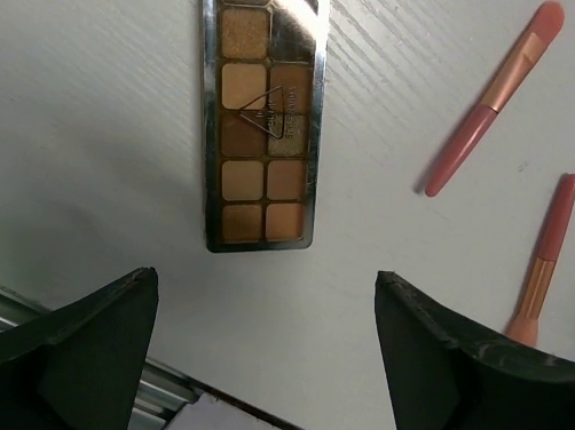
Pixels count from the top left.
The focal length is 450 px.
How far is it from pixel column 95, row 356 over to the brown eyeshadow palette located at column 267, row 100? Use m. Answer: Around 0.131 metres, point to point.
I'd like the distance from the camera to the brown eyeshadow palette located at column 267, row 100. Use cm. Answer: Somewhere near 19.7 centimetres.
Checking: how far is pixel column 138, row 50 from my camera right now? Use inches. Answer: It's about 7.2 inches away.
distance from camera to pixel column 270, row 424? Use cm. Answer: It's about 26.9 centimetres away.
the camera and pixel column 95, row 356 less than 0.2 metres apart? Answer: yes
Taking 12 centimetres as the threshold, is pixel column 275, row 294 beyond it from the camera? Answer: yes
